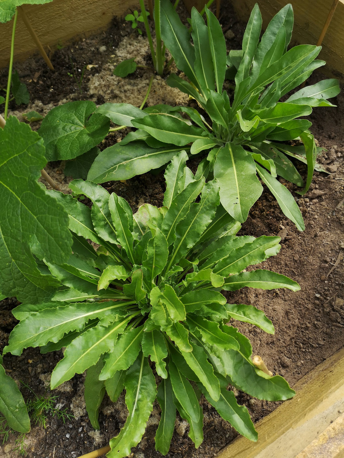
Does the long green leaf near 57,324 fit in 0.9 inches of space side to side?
No.

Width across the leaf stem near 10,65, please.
~0.2 inches.

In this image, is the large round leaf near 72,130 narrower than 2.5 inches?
No.

